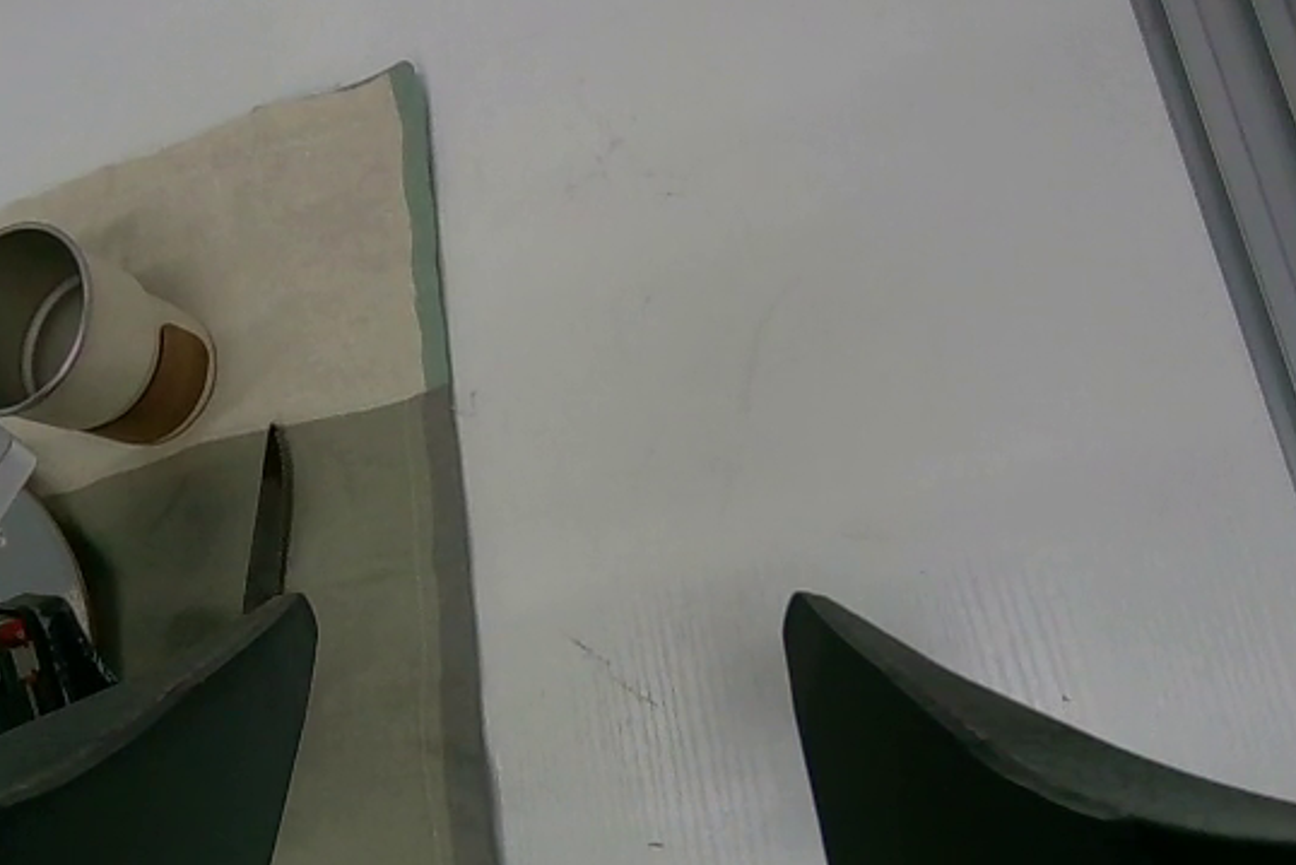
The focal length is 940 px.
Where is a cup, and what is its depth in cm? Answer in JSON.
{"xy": [51, 336], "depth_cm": 41.1}
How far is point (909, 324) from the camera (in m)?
0.33
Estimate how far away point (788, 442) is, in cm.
34.1
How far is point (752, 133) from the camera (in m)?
0.36
